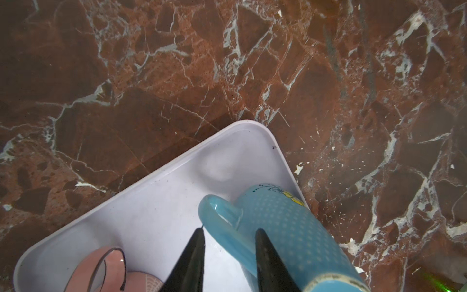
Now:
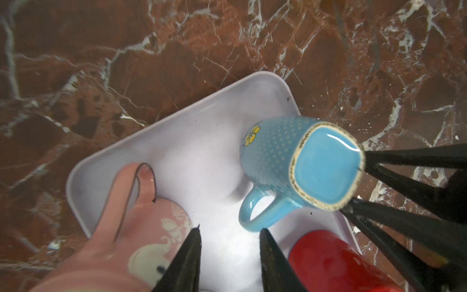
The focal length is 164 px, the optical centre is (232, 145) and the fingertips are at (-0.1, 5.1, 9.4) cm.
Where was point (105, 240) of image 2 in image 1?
out of view
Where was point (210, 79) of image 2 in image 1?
[182, 130]
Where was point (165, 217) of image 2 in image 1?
out of view
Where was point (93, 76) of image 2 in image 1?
[35, 139]
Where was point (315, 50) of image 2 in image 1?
[303, 84]
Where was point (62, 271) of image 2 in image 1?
out of view
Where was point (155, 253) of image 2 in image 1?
out of view
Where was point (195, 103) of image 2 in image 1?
[165, 165]
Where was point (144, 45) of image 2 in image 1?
[97, 95]
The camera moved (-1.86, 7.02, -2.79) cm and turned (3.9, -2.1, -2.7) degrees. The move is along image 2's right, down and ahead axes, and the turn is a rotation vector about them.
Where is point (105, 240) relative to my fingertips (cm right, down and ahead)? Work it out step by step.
Match in image 1: out of view, so can't triangulate
Depth: about 9.8 cm
Right of the camera: about -7.6 cm
Down from the camera: about 5.3 cm
From the fingertips = (right, down, depth) - fingertips = (-7.6, 5.3, 9.8) - (-0.1, 5.1, 9.4) = (-7.5, 0.2, 0.4) cm
Would closing now pinch that exact spot? no
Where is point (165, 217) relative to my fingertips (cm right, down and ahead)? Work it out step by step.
Match in image 1: out of view, so can't triangulate
Depth: about 15.4 cm
Right of the camera: about -6.3 cm
Down from the camera: about 6.3 cm
From the fingertips = (right, down, depth) - fingertips = (-6.3, 6.3, 15.4) - (-0.1, 5.1, 9.4) = (-6.2, 1.2, 6.0) cm
Would closing now pinch that exact spot? no
